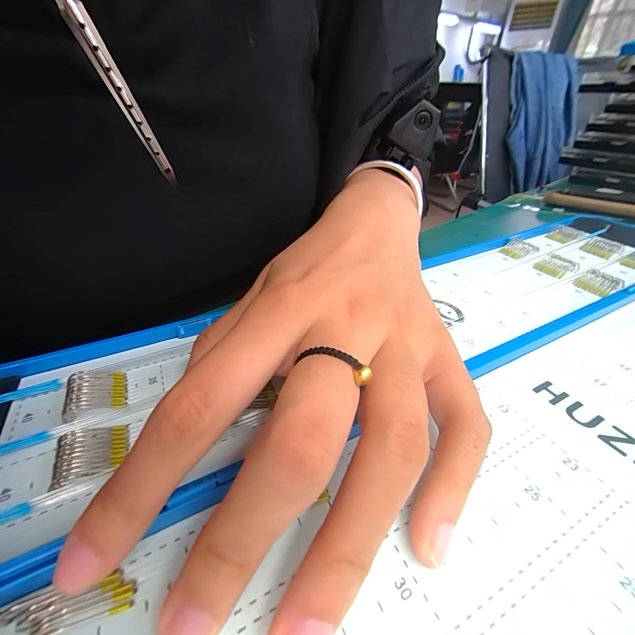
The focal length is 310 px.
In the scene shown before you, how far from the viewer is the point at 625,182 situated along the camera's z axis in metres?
0.41

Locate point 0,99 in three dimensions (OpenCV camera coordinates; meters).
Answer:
(-0.117, -0.080, 0.113)

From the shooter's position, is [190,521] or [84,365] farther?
[84,365]

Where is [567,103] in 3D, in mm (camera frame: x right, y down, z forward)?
(589, -504, 724)

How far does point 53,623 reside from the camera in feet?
0.22

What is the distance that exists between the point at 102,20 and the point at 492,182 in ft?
2.73

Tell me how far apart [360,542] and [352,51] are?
0.24m

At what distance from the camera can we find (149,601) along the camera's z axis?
0.246ft

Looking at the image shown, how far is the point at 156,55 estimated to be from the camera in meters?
0.13

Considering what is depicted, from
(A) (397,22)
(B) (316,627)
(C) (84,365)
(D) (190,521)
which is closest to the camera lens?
(B) (316,627)

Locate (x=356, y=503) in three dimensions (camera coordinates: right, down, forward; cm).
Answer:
(0.9, 4.2, 6.9)

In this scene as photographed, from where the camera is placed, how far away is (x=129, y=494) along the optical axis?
73 mm

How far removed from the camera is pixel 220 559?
0.213 feet

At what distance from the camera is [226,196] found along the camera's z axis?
180 mm

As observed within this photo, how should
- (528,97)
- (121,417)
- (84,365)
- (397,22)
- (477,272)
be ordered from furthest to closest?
(528,97)
(477,272)
(397,22)
(84,365)
(121,417)

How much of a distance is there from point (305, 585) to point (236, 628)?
21 mm

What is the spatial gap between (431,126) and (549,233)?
147 millimetres

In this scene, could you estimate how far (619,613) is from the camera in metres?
0.07

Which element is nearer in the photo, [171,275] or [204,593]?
[204,593]

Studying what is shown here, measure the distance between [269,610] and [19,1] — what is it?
0.20 metres

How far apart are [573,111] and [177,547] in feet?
3.48

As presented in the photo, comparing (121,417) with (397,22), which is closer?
(121,417)

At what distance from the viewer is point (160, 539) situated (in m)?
0.09
